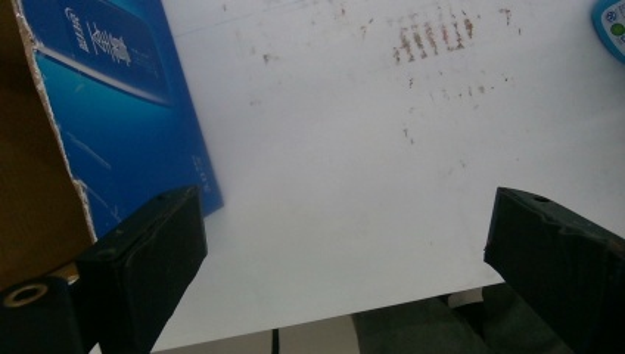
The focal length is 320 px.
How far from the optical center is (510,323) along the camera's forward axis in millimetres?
451

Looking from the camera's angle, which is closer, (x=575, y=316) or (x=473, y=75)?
(x=575, y=316)

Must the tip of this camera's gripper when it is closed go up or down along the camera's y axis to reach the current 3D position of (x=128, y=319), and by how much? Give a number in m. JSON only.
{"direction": "down", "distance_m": 0.021}

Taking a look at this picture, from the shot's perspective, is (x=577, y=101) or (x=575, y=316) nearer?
(x=575, y=316)

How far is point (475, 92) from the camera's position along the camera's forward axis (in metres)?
0.29

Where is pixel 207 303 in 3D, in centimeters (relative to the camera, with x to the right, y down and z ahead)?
(-10.8, 12.8, 32.5)

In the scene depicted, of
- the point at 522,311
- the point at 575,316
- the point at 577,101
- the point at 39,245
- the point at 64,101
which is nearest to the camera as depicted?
the point at 575,316

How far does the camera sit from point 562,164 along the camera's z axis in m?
0.29

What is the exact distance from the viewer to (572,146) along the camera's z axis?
0.29 meters

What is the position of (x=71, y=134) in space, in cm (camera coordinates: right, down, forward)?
(-11.0, -1.9, 14.5)

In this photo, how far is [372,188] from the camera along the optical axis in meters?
0.30

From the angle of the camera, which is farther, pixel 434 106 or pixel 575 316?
pixel 434 106

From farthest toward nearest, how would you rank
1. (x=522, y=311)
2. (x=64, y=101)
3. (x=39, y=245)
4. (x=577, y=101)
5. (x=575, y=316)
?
(x=522, y=311) > (x=577, y=101) > (x=39, y=245) > (x=64, y=101) > (x=575, y=316)

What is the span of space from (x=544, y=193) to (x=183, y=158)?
32.1cm

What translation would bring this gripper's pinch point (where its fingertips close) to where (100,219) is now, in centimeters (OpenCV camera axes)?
(-11.0, 1.2, 3.7)

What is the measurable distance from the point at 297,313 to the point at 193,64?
0.26 metres

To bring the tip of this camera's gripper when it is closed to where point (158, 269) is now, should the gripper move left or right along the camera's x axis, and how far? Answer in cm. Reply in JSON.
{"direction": "left", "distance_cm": 4.5}

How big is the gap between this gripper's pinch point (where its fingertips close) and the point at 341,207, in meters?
0.19

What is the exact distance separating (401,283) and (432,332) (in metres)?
0.19

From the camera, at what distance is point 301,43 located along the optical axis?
0.944ft

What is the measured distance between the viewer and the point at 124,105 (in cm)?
19.1

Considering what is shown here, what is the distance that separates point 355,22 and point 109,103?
208 mm

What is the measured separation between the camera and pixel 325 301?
31.8 centimetres

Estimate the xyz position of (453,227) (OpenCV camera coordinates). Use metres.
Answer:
(0.133, 0.048, 0.303)

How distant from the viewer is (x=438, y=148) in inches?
11.57

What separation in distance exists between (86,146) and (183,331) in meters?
0.25

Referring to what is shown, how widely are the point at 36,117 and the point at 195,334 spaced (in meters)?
0.24
